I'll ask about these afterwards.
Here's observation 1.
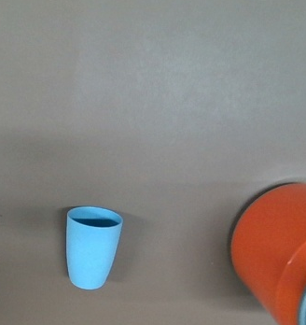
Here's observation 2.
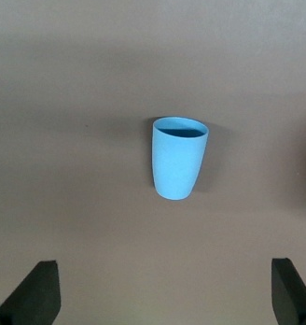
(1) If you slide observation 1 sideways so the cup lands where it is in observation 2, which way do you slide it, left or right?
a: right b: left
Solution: a
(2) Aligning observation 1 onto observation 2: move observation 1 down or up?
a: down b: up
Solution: b
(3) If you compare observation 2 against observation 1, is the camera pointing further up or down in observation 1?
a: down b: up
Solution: b
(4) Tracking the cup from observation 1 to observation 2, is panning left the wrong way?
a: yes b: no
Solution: a
